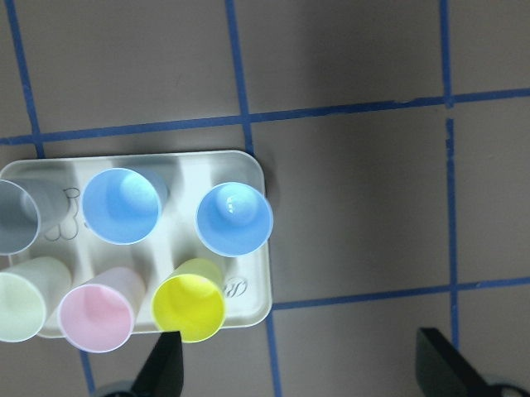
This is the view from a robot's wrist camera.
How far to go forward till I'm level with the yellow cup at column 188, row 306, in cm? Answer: 26.9
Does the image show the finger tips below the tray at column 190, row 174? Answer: yes
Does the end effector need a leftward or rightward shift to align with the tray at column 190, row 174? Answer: left
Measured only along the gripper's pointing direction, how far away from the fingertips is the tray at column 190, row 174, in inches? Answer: 11.6
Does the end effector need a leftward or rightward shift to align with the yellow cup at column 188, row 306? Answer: left
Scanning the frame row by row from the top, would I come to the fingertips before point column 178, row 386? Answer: yes
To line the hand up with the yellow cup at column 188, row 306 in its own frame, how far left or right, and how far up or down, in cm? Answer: 10.5 to the left, 9.6 down
